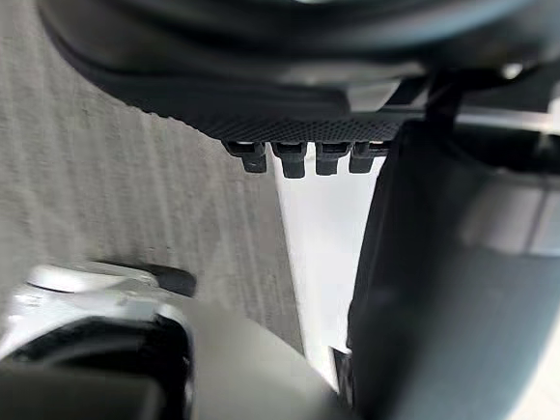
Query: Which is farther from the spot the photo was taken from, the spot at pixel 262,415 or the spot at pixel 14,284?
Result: the spot at pixel 14,284
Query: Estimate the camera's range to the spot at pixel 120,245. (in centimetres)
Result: approximately 57 centimetres
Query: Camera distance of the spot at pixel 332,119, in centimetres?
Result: approximately 7 centimetres
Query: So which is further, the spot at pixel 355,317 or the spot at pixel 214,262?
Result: the spot at pixel 214,262
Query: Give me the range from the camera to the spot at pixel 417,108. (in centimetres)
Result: approximately 6 centimetres
